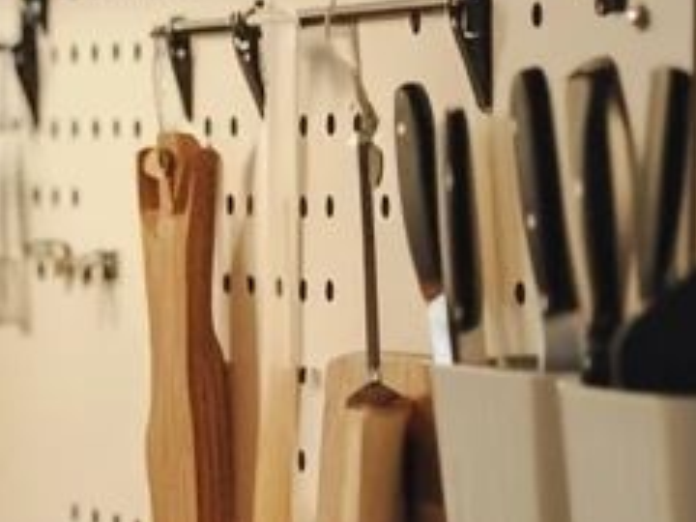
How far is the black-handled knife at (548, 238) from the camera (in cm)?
177.2
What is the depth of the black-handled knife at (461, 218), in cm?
188.5
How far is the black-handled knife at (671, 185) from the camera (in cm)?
172.2
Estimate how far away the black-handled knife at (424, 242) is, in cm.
192.6
